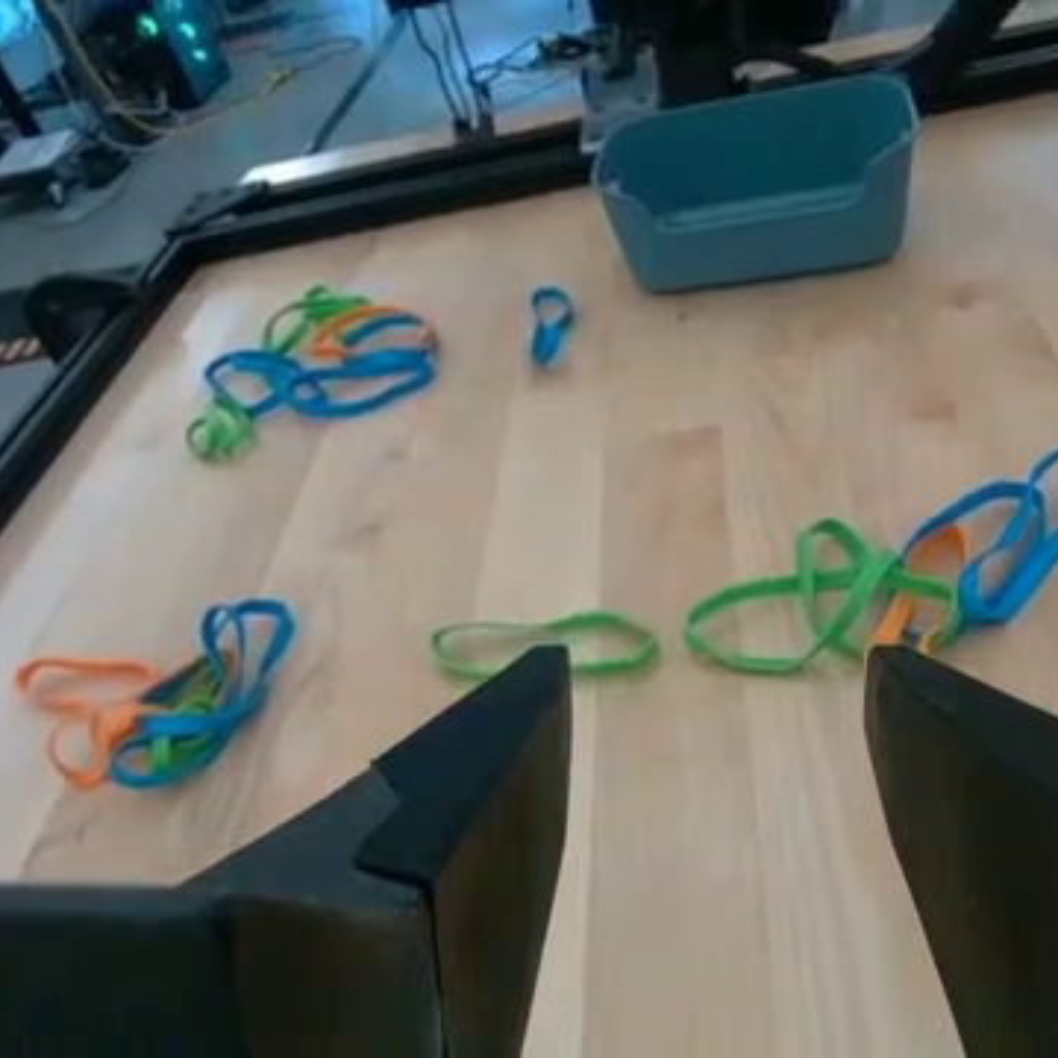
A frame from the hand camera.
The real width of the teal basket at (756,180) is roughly 0.143 metres.
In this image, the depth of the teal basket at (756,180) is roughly 0.521 metres.
